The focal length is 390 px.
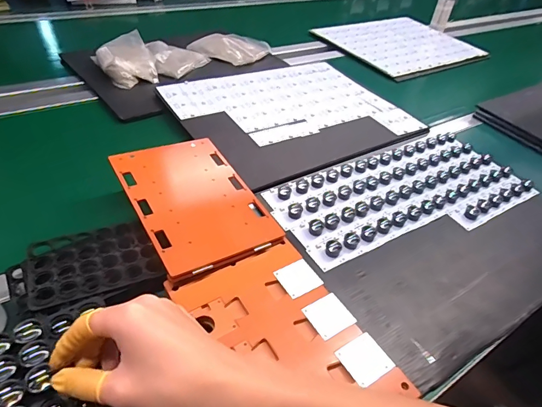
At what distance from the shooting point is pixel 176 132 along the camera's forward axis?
0.735m

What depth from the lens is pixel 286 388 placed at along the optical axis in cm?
28.7

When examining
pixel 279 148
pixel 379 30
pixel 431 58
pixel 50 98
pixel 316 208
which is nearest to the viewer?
pixel 316 208

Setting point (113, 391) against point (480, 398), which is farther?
point (480, 398)

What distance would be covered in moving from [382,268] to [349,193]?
0.151 metres

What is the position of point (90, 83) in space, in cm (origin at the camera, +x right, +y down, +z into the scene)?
(-39.0, -25.9, 84.4)

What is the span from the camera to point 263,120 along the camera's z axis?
78.4 centimetres

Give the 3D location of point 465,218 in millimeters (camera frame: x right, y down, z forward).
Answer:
(319, 25, 638)

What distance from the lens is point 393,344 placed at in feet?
1.527

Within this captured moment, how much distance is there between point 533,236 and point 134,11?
4.252ft

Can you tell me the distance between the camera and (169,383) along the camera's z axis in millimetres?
266

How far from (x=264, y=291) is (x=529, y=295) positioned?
0.377 metres

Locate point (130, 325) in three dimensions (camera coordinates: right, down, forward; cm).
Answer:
(-9.9, 8.5, 27.7)

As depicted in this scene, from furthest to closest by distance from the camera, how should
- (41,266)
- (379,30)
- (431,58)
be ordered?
1. (379,30)
2. (431,58)
3. (41,266)

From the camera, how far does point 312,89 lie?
0.900 metres

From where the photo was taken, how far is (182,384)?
268 mm

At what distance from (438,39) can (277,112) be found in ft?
2.719

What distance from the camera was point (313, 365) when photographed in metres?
0.406

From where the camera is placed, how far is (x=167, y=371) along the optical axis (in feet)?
0.880

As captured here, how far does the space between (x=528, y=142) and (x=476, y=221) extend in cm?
34.2

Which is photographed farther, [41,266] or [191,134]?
[191,134]

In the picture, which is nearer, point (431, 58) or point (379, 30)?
point (431, 58)

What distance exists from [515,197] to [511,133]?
0.832ft
